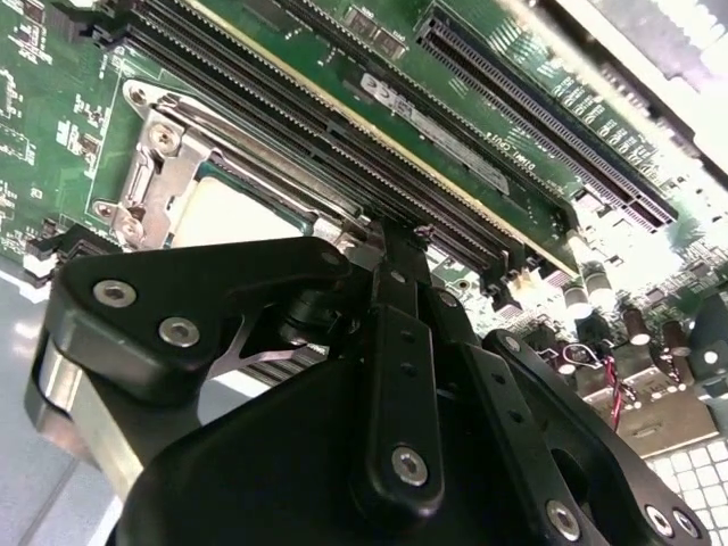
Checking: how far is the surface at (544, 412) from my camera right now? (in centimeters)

10.1 cm

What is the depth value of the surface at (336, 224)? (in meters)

0.153 m

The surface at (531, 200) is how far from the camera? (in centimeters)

12.8 cm

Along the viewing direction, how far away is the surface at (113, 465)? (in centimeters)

6.6 cm

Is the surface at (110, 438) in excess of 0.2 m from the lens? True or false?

False

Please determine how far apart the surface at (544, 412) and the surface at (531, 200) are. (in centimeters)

5.9 cm

